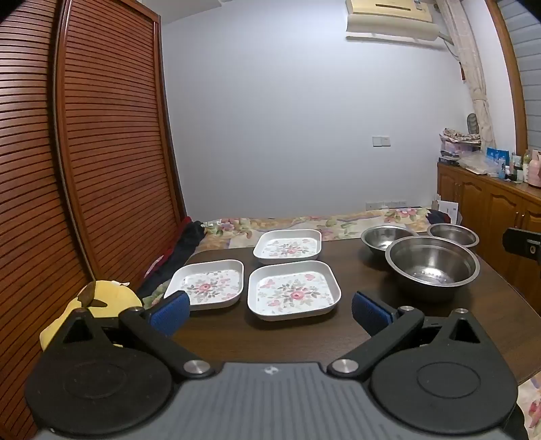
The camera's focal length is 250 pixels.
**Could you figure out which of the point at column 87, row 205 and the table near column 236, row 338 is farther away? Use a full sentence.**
Of the point at column 87, row 205 and the table near column 236, row 338, the one farther from the camera is the point at column 87, row 205.

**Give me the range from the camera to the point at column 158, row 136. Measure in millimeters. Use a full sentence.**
The point at column 158, row 136 appears at a camera distance of 1134 millimeters.

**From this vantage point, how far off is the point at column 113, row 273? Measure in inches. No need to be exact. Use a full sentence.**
From the viewpoint of this photo, the point at column 113, row 273 is 31 inches away.

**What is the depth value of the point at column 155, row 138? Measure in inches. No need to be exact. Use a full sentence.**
The camera sees the point at column 155, row 138 at a depth of 43 inches.

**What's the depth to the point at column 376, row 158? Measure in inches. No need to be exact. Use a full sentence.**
The point at column 376, row 158 appears at a camera distance of 79 inches.

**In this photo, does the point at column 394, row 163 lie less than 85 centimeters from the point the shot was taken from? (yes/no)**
no

